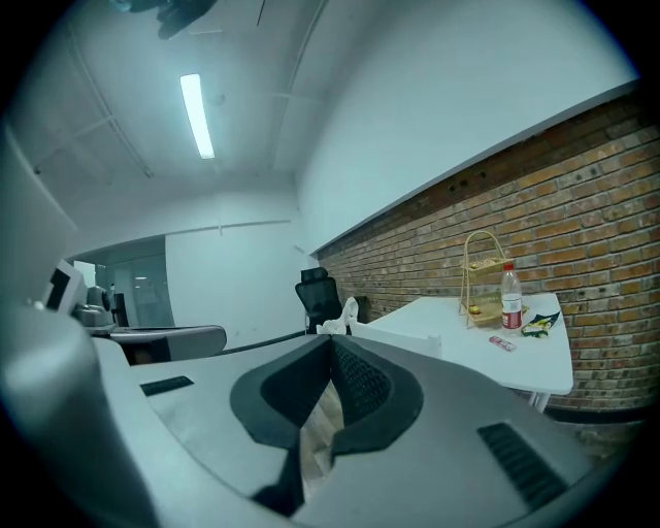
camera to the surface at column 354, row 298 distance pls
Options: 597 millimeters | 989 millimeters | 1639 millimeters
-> 1639 millimeters
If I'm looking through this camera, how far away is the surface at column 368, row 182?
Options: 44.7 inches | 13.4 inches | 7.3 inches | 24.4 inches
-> 44.7 inches
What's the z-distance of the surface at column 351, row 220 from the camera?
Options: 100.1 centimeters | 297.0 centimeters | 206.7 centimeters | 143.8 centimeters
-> 143.8 centimeters
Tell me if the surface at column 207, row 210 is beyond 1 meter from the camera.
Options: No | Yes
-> Yes
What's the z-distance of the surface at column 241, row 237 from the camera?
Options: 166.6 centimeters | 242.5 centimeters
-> 242.5 centimeters
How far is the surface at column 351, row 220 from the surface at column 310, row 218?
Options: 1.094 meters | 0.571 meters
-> 1.094 meters
